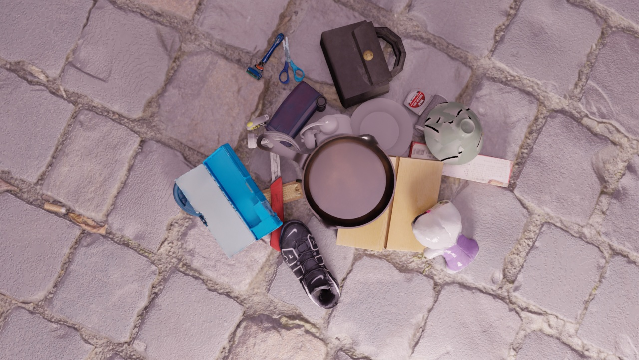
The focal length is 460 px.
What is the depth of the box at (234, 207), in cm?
114.9
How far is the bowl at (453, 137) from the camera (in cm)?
116.6
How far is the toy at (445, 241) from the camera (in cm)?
117.5
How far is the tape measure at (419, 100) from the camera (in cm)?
122.2
